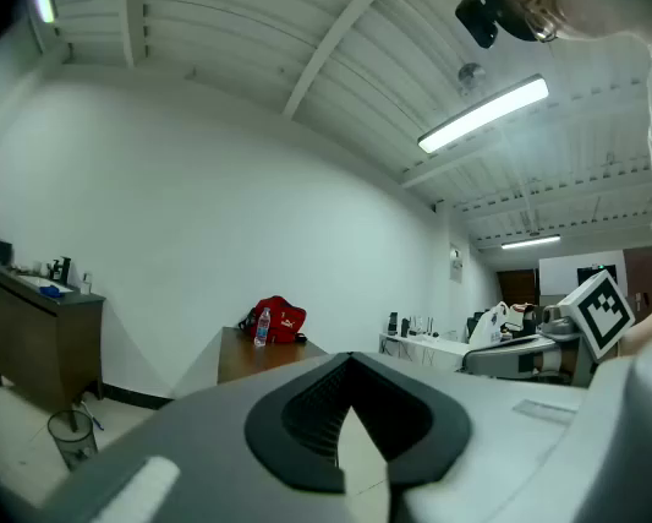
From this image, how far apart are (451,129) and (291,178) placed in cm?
142.8

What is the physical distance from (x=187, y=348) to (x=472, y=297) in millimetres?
4558

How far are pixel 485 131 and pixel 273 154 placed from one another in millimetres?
2167

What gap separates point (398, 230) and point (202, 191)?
2072 mm

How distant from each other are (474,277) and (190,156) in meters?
4.924

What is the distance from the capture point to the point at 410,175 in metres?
2.217

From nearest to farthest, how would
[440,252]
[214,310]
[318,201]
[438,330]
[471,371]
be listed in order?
1. [471,371]
2. [214,310]
3. [318,201]
4. [438,330]
5. [440,252]

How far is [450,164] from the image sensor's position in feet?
5.662

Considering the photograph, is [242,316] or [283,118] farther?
[283,118]

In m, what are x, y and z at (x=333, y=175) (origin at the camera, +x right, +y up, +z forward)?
(0.064, 0.872, 1.788)

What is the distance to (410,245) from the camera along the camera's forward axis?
229.7cm

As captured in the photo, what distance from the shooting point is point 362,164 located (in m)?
2.026

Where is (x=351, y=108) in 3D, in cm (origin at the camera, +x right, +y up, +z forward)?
(22.6, 154.4, 155.2)

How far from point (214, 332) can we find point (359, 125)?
2.337 metres

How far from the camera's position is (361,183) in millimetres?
1974

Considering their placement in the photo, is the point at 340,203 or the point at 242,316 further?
the point at 340,203

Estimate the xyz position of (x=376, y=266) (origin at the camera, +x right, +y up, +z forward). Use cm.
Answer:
(53.9, -5.2, 193.9)

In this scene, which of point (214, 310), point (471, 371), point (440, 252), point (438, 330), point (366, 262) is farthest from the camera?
point (440, 252)

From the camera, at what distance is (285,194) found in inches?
59.82

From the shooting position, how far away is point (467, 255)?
2.878 metres

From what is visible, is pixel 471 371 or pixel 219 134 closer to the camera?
pixel 471 371

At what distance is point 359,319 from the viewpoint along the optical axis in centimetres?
175.2

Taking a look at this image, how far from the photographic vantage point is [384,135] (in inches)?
70.92
